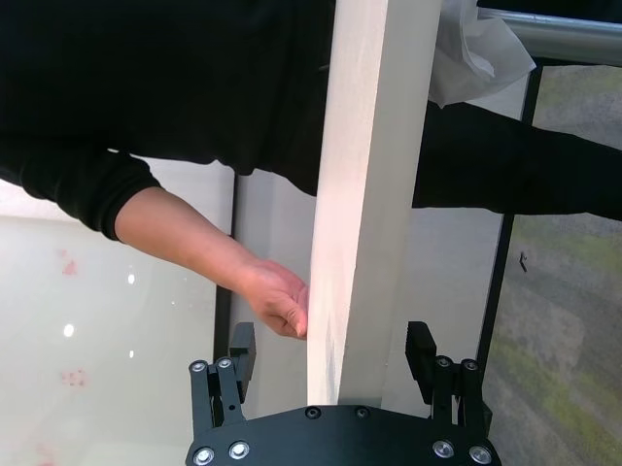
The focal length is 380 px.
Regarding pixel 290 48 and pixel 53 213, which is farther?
pixel 53 213

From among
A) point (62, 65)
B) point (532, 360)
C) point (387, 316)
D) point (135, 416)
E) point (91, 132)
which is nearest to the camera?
point (387, 316)

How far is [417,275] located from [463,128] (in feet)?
2.935

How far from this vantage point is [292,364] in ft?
4.749

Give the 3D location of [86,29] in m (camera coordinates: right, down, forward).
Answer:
(-0.245, -0.231, 0.420)

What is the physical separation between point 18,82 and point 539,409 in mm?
1454

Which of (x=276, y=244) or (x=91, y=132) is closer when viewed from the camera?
(x=91, y=132)

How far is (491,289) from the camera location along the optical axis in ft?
4.705

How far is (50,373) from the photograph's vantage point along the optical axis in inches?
54.61

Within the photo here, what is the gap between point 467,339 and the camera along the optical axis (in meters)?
1.477

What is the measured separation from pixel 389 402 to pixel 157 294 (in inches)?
38.75

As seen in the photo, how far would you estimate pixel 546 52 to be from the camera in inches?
11.59

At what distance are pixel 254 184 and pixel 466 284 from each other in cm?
86.6

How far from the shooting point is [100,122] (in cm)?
50.4

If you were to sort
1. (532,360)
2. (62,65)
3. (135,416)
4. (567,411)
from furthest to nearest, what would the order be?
(135,416) → (532,360) → (567,411) → (62,65)

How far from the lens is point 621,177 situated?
62.0 centimetres

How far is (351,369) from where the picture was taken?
0.125 metres

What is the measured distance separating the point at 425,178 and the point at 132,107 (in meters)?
0.437

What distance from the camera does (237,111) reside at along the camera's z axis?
0.518 meters

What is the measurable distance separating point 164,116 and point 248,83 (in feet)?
0.395

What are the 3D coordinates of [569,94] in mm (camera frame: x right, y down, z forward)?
(800, -435, 1151)

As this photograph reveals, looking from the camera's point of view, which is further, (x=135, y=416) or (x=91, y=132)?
(x=135, y=416)

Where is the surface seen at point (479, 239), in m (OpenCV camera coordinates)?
(0.637, 0.008, 1.398)
